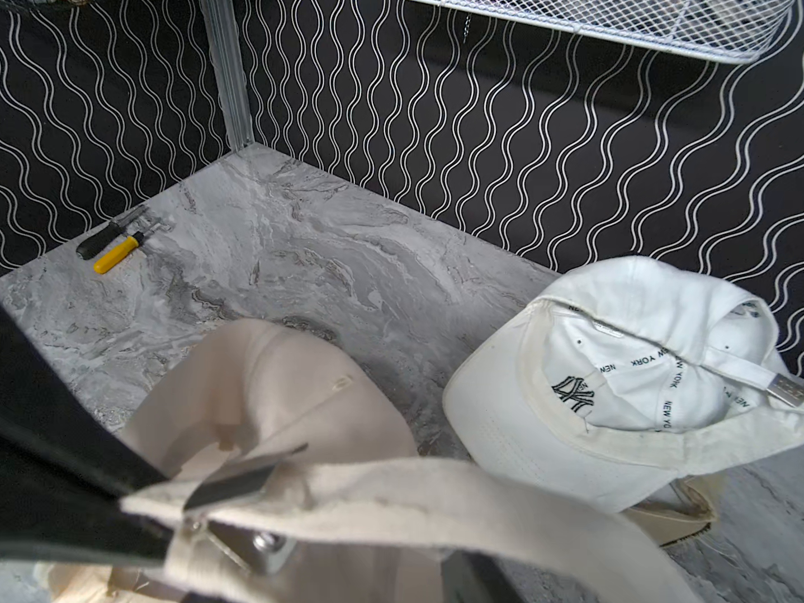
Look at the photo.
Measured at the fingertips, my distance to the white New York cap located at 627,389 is 359 mm.
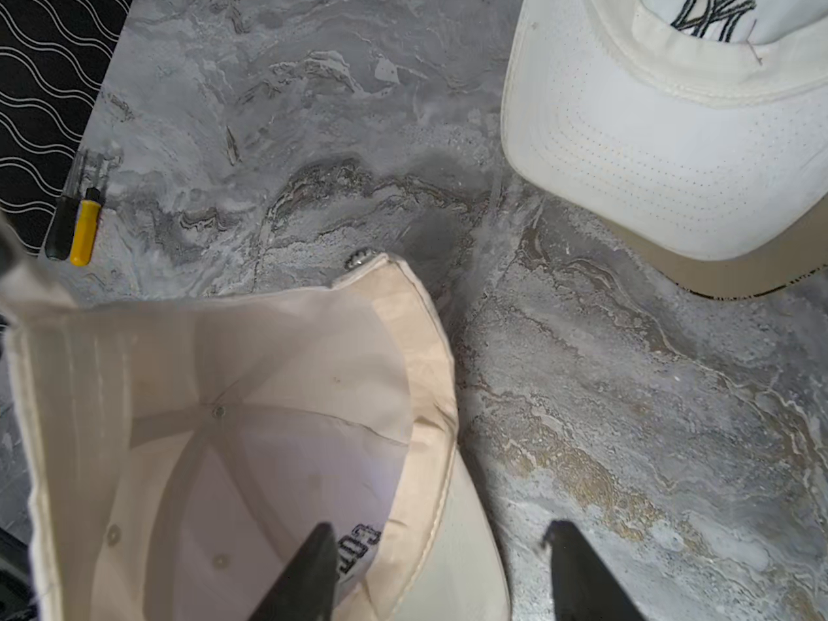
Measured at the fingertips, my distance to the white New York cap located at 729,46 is 255 mm.
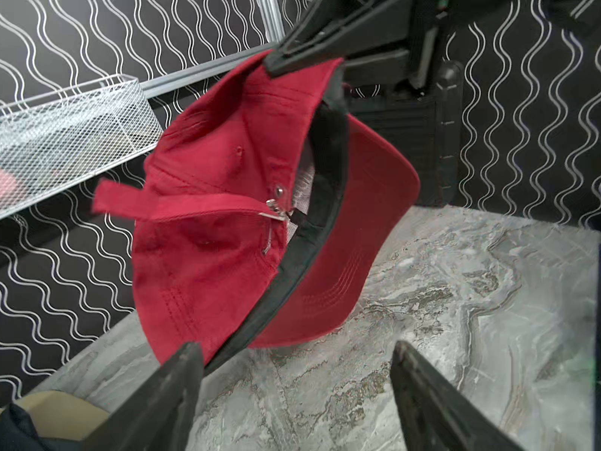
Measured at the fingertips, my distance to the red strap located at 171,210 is 109 mm.
